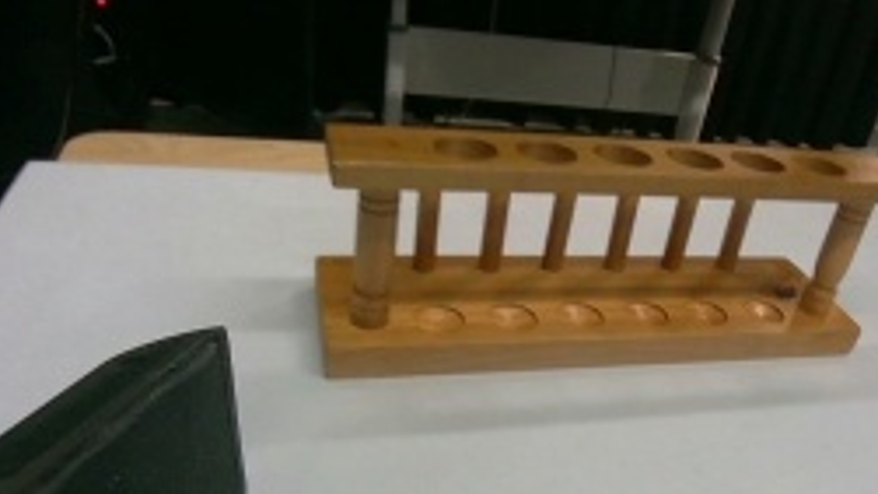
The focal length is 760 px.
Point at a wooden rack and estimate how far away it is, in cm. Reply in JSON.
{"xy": [428, 313], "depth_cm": 30.0}
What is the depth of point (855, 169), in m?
0.32
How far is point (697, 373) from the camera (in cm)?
32.3
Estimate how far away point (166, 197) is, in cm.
37.4
